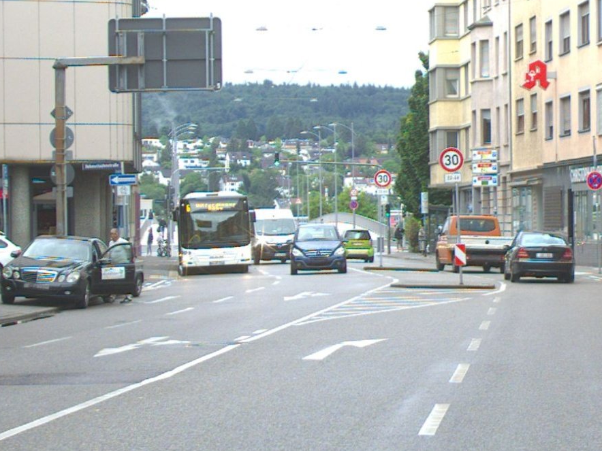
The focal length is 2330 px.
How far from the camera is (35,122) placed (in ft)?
237

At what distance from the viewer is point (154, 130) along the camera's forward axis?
7434 centimetres

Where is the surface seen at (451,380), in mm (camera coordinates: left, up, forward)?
(-1515, -1550, 23361)

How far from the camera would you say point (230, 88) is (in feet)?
186

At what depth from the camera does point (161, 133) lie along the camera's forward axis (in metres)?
78.0

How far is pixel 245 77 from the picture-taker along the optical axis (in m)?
56.9

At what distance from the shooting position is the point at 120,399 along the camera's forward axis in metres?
20.8

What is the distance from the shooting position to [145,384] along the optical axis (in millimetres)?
23074

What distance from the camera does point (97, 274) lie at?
158 feet

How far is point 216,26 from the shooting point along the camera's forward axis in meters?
57.0

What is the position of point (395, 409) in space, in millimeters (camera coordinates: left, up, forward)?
(-811, -1568, 19986)
